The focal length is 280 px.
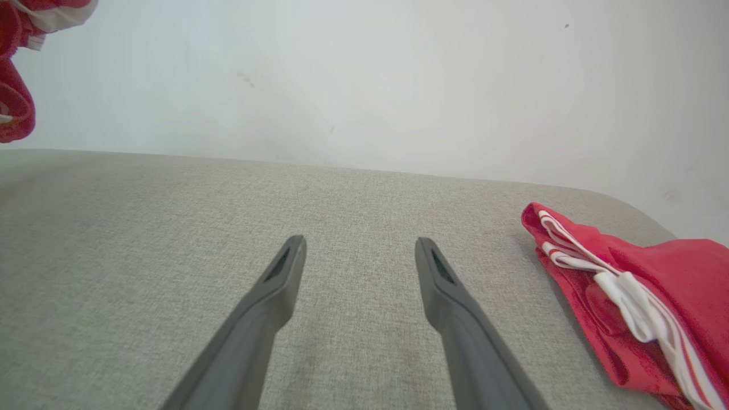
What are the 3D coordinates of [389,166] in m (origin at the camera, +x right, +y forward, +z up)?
(0.056, 0.586, 0.076)

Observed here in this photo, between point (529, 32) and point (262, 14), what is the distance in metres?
0.437

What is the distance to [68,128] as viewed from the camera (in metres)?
0.625

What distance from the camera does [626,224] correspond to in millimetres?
294

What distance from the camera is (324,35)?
0.467m

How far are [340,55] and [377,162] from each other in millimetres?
209

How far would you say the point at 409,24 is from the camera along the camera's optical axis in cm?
44.9

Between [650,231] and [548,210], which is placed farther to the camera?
[650,231]

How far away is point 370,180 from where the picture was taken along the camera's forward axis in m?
0.324

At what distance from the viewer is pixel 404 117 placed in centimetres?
53.0

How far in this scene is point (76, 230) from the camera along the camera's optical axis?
8.77 inches

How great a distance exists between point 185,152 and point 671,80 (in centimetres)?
95.1

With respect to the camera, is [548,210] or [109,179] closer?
[548,210]

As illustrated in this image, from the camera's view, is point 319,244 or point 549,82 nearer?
point 319,244

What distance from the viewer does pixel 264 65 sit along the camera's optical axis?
50.1 cm

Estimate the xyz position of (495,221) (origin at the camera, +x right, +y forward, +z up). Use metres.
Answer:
(0.127, 0.267, -0.017)

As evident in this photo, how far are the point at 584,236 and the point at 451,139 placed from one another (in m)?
0.374

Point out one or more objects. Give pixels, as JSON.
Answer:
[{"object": "hanging garment", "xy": [14, 108]}]
